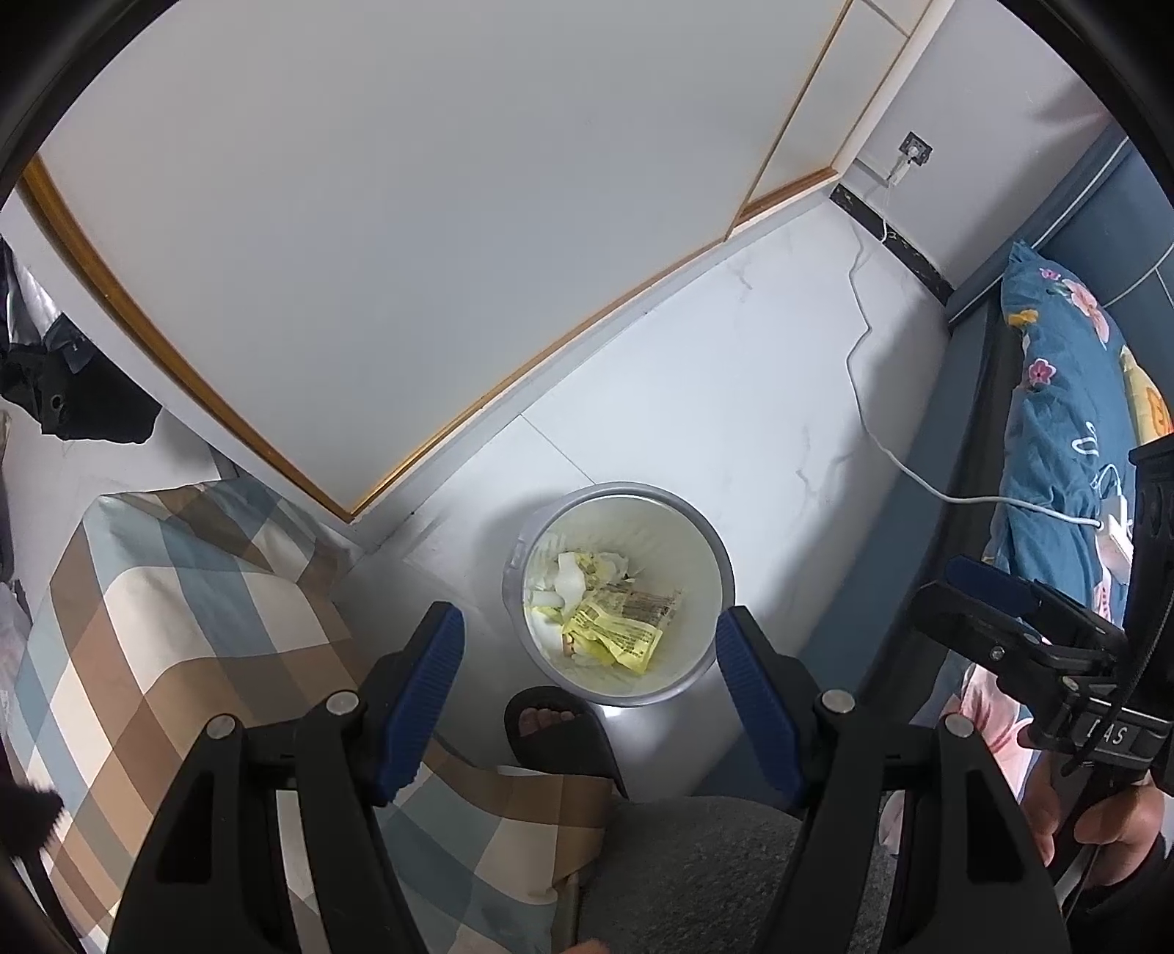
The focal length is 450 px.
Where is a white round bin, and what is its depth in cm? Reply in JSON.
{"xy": [670, 544], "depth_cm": 46.2}
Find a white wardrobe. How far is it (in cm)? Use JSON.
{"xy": [344, 230], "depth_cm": 19.7}
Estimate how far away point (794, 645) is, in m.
0.607
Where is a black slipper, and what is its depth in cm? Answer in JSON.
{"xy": [572, 746], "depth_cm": 46.7}
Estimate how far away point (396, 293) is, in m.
0.277
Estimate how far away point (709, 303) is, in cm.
77.6
